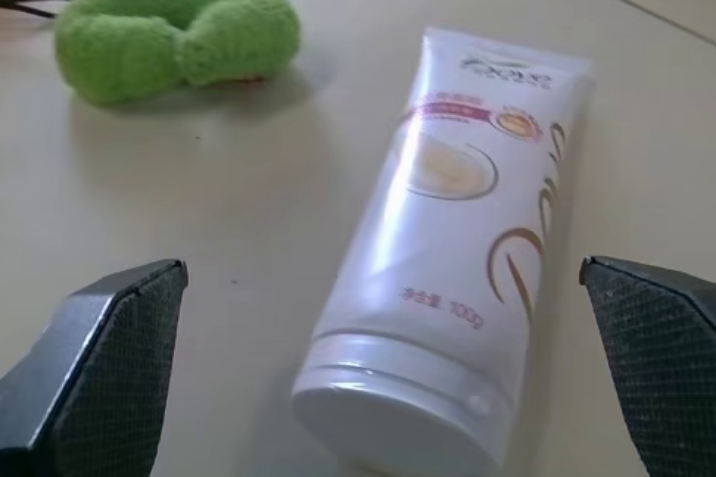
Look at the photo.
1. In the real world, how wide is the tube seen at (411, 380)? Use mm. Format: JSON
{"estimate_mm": 44}
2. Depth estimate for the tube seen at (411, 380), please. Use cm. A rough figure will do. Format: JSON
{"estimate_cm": 11}
